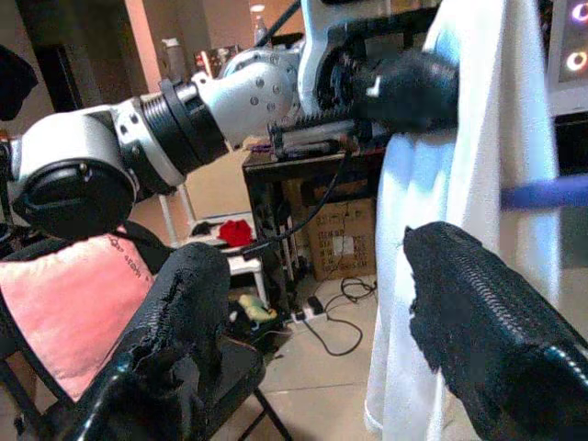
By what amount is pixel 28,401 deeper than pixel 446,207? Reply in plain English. It's 0.668m deeper.
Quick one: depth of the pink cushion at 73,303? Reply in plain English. Roughly 0.770m from the viewpoint.
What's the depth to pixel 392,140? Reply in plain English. Its depth is about 0.174m.
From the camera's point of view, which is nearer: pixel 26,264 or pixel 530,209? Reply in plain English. Pixel 530,209 is closer.
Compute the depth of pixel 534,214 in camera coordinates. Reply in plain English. About 0.107m.
